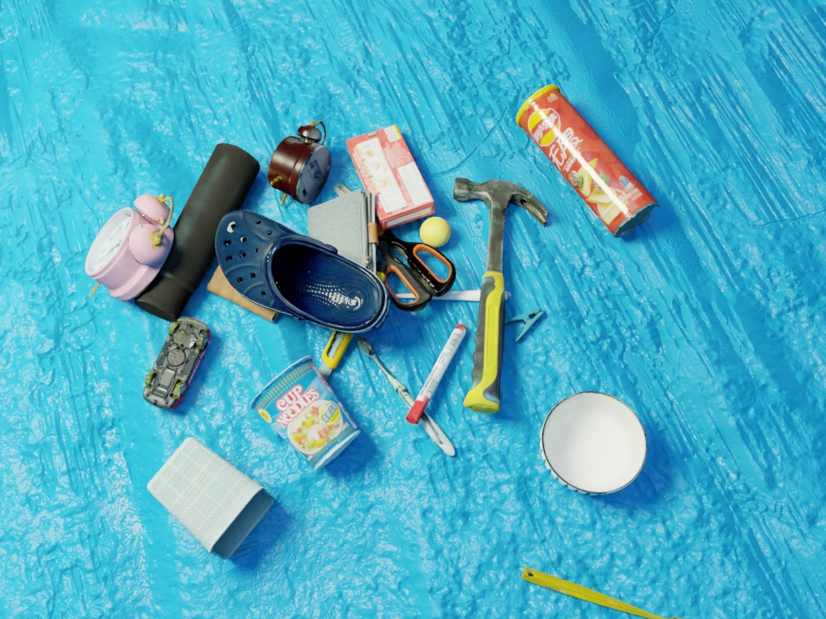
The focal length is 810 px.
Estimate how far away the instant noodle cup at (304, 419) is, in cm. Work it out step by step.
Opposite edges: (275, 377), (345, 448)
Real size parallel to the image plane ≈ 11.9 cm
Size in pixels = √((345 - 275)² + (448 - 377)²) = 100 px
Distance = focal length · real size / size in pixels = 810 · 11.9 / 100 = 96.4 cm
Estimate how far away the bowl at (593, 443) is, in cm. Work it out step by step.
Opposite edges: (540, 443), (647, 443)
Real size parallel to the image plane ≈ 12.4 cm
Size in pixels = 647 - 540 = 107 px
Distance = focal length · real size / size in pixels = 810 · 12.4 / 107 = 93.9 cm
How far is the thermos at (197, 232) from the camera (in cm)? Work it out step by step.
Opposite edges: (242, 148), (153, 315)
Real size parallel to the image plane ≈ 25.0 cm
Size in pixels = √((242 - 153)² + (315 - 148)²) = 189 px
Distance = focal length · real size / size in pixels = 810 · 25.0 / 189 = 107.1 cm
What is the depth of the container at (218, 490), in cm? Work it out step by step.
Opposite edges: (166, 461), (251, 532)
Real size parallel to the image plane ≈ 12.8 cm
Size in pixels = √((251 - 166)² + (532 - 461)²) = 111 px
Distance = focal length · real size / size in pixels = 810 · 12.8 / 111 = 93.4 cm
